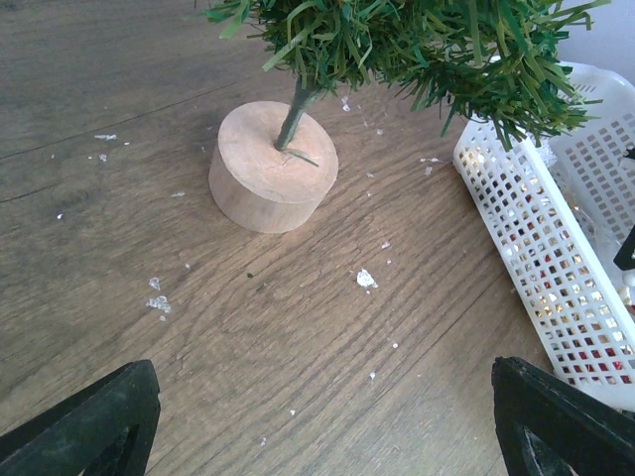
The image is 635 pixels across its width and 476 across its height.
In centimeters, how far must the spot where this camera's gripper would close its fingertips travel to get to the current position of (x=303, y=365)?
19.3

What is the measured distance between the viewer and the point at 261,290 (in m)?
0.292

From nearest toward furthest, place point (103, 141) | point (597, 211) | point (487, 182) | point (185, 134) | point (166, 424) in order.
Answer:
point (166, 424) → point (103, 141) → point (185, 134) → point (487, 182) → point (597, 211)

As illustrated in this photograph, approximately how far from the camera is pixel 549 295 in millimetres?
337

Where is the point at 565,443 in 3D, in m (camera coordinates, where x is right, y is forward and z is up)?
(0.042, 0.067, -0.035)

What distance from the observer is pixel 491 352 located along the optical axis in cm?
34.8

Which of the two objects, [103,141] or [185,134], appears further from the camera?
[185,134]

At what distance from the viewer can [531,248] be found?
34.3 cm

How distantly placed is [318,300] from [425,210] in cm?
15.8

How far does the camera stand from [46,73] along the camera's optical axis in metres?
0.301

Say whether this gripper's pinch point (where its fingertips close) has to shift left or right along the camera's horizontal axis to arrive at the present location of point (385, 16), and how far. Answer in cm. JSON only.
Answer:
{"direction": "right", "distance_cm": 2.4}

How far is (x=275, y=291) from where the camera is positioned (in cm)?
29.6

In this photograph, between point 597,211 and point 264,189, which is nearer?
point 264,189

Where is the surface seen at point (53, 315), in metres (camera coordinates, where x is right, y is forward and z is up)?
(-0.164, 0.235, -0.045)

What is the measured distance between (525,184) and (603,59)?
1.793 feet

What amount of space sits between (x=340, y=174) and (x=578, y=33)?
62.3 centimetres

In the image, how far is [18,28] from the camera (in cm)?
30.9

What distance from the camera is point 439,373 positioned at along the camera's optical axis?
12.53 inches

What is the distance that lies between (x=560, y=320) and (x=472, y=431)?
0.399 ft

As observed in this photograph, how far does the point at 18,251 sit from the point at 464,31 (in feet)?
0.904

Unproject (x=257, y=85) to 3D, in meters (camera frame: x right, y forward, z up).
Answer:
(-0.063, 0.379, 0.152)

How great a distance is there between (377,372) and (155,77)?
0.311 metres

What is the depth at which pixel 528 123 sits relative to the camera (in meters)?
0.142

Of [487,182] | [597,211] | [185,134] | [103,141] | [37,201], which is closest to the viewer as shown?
[37,201]

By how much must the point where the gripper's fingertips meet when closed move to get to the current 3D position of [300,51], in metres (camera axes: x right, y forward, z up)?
(-0.010, 0.080, 0.121)

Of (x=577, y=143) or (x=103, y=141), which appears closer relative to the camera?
(x=103, y=141)

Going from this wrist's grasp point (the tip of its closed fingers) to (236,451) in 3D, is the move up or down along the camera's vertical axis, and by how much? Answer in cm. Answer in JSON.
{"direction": "down", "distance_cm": 9.6}
